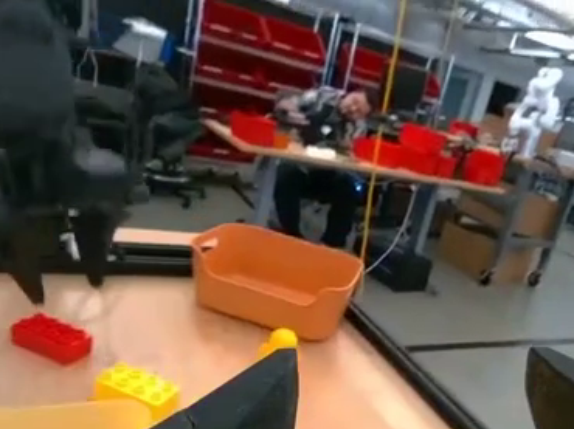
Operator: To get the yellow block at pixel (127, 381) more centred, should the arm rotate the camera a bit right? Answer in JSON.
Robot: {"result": "no"}
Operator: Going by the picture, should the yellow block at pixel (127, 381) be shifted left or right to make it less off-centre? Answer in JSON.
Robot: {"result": "right"}
